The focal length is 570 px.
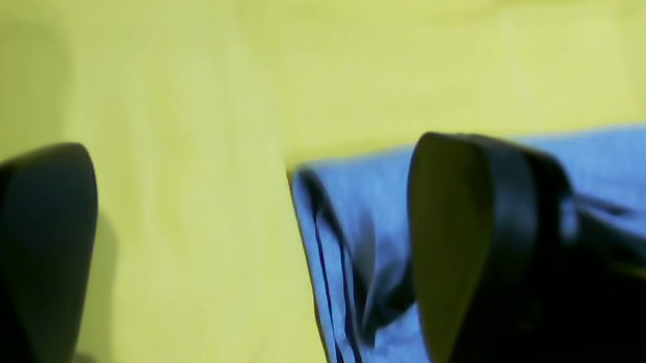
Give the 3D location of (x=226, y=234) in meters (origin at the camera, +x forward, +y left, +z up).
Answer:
(0.312, 0.055, -0.030)

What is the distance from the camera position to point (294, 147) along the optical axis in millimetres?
350

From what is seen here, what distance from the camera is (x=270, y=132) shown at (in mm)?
346

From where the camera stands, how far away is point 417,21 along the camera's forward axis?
0.428 metres

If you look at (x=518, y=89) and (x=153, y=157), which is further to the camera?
(x=518, y=89)

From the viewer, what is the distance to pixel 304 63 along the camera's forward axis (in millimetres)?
374

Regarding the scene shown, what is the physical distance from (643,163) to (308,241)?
0.307 m

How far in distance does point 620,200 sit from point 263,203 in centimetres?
29.4

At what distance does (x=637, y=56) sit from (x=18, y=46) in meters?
0.508

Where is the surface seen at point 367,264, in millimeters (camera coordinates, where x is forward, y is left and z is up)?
(331, -25, -49)

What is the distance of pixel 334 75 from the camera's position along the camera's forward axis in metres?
0.381

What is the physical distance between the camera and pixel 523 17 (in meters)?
0.482

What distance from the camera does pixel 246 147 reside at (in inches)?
13.24

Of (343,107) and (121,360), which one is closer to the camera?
(121,360)

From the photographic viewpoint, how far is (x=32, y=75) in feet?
0.978

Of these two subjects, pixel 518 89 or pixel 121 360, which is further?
pixel 518 89

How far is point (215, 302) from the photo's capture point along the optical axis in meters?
0.298

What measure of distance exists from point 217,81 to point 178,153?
0.055 metres

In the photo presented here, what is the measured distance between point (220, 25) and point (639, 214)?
1.154ft

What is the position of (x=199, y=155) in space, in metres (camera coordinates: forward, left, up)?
(0.322, 0.072, 0.015)
